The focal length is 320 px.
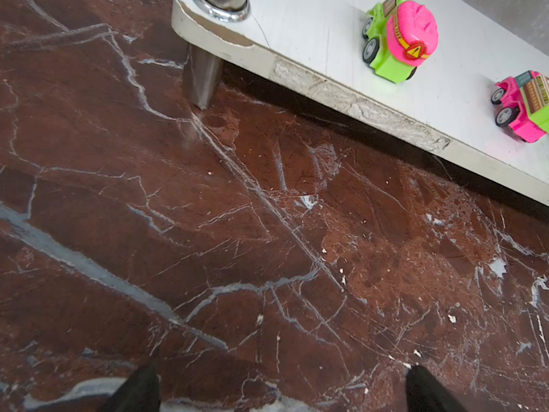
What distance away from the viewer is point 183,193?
184 mm

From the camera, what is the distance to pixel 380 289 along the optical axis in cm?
20.6

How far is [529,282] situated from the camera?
265 millimetres

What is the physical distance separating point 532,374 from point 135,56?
0.34 metres

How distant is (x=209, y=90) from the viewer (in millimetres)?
203

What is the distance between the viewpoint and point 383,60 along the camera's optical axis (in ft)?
0.59

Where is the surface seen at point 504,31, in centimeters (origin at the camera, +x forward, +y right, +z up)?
(31.8, 23.4, 16.6)

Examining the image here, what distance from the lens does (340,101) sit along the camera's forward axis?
181 mm

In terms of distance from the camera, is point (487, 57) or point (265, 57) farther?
point (487, 57)

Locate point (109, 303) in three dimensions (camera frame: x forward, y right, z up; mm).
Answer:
(148, -74, -41)

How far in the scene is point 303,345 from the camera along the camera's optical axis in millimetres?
172

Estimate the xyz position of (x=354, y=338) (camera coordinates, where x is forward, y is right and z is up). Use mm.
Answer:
(184, 46, -71)

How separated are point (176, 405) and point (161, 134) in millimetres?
134

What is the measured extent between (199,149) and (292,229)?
7.3 cm

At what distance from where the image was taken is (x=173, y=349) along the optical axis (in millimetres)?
150

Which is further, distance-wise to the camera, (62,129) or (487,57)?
(487,57)

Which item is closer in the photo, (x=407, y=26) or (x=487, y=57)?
(x=407, y=26)

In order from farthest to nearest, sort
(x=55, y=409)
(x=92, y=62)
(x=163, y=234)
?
(x=92, y=62)
(x=163, y=234)
(x=55, y=409)

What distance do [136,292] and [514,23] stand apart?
0.64m

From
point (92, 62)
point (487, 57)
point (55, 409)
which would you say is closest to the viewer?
point (55, 409)

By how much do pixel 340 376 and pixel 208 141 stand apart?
14.9cm

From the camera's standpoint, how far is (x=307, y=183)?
221mm

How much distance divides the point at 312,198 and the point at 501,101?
0.502 ft
